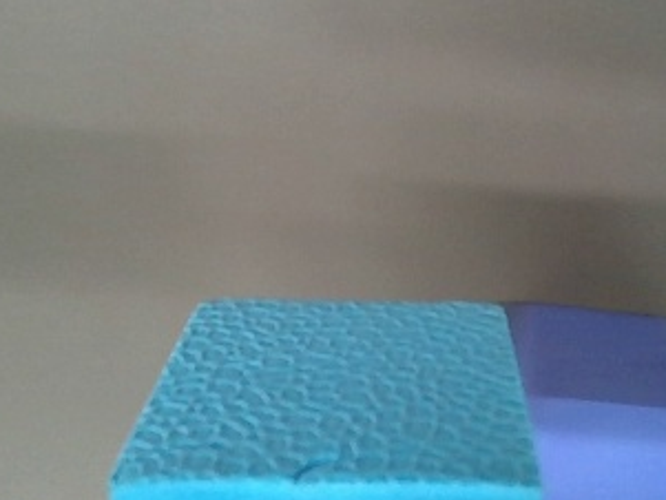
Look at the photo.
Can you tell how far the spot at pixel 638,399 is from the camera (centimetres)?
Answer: 27.0 centimetres
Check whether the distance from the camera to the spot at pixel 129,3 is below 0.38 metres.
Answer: Yep
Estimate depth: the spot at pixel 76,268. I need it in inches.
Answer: 13.6 inches
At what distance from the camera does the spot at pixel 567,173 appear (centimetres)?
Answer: 29.9 centimetres
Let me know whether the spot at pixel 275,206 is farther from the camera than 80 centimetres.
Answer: Nope
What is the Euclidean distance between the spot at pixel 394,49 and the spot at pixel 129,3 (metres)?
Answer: 0.092 metres
